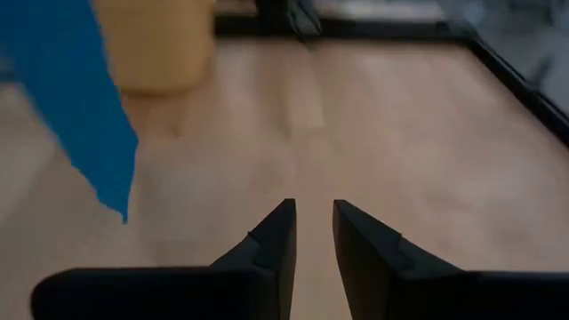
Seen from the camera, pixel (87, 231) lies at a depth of 24.9 centimetres.
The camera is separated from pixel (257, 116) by 36.6 centimetres.
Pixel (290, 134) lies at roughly 34.8 centimetres from the camera.
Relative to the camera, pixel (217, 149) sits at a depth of 32.4 centimetres.
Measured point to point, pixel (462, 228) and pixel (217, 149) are 26.3 centimetres apart.
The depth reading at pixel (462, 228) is 27.2 centimetres.
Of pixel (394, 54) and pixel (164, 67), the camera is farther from pixel (394, 54).
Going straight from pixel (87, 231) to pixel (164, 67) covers 19.6 centimetres.
